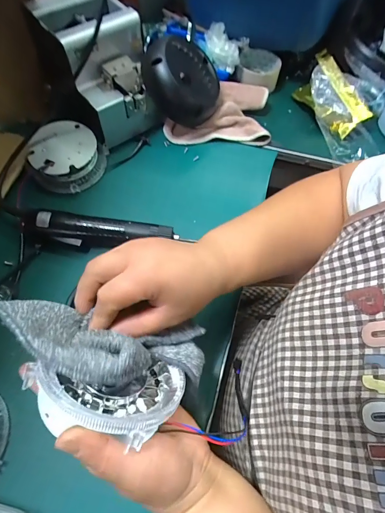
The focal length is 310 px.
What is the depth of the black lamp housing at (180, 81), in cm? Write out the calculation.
Edges: (182, 37), (182, 126)
True span ≈ 13.9 cm
Span in the image = 126 - 37 = 89 px
Depth = focal length × true span / span in the image = 310 × 13.9 / 89 = 48.4 cm
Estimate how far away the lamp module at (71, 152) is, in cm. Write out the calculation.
Edges: (26, 156), (107, 156)
True span ≈ 12.1 cm
Span in the image = 107 - 26 = 81 px
Depth = focal length × true span / span in the image = 310 × 12.1 / 81 = 46.3 cm
